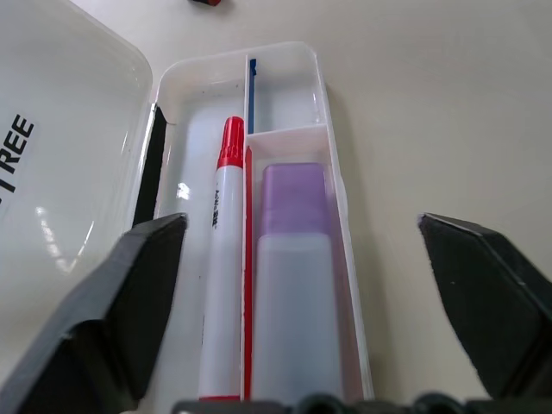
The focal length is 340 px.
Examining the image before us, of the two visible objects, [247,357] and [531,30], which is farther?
[531,30]

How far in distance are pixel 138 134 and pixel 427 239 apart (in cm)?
13.9

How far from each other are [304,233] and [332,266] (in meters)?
0.016

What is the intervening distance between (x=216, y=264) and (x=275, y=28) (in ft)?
0.533

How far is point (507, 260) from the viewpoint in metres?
0.069

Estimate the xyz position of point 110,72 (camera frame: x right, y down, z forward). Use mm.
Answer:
(-80, -67, 166)

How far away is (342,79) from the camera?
7.21 inches

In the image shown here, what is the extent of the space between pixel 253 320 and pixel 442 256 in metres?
0.065

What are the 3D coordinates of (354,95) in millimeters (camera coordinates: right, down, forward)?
(41, -59, 176)

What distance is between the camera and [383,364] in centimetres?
11.5

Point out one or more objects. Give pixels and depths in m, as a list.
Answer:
- lavender marker (293,285): 0.120 m
- red marker (222,260): 0.132 m
- thin red pen stick (247,276): 0.126 m
- thin blue pen stick (252,98): 0.176 m

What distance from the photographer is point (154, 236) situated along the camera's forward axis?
7.9cm

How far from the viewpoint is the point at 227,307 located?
4.83 inches

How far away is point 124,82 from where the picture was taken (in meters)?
0.171

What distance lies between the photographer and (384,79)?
0.178 meters

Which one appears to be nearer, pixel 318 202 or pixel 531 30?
pixel 318 202

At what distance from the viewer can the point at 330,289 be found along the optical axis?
11.7 cm
